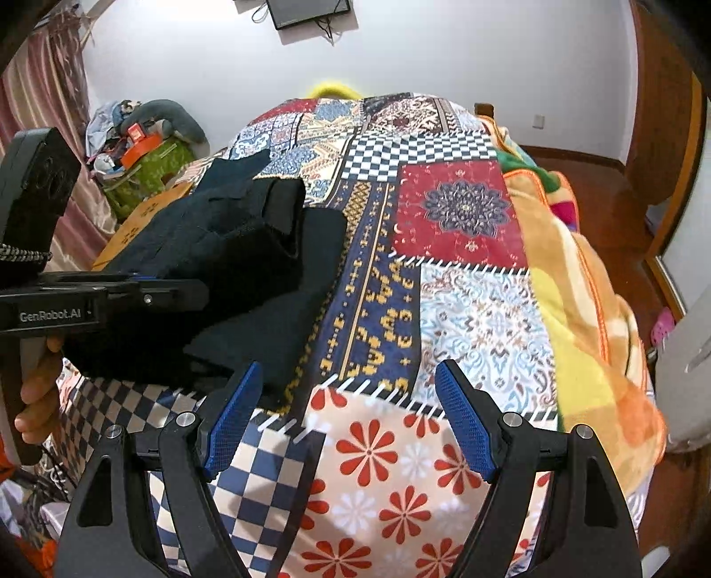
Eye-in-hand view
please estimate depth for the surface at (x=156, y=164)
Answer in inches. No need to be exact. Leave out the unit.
46
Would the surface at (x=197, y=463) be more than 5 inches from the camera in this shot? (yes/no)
no
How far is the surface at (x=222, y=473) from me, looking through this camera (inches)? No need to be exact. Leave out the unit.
4
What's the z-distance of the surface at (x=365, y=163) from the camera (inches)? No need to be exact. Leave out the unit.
16
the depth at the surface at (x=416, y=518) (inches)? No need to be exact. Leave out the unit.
5
